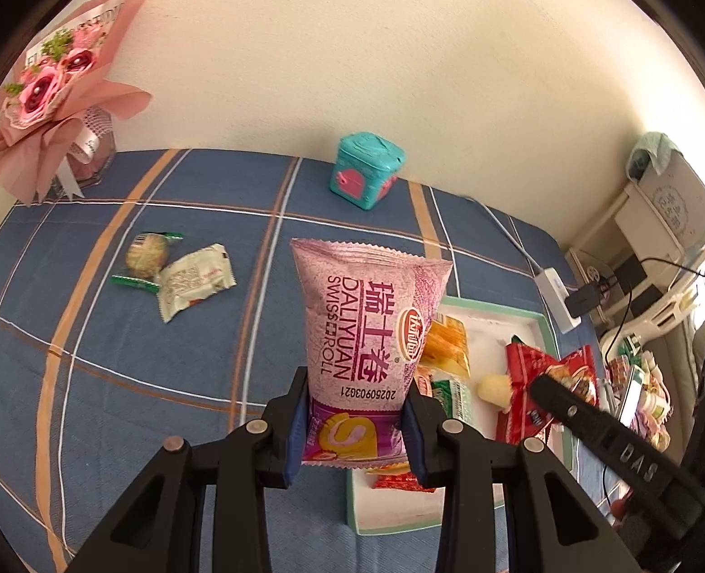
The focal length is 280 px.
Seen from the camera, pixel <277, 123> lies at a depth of 37 centimeters.
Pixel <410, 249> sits 35 centimeters from the camera.
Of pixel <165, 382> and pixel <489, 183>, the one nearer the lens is pixel <165, 382>.
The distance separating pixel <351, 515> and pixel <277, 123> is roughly 49 centimeters.
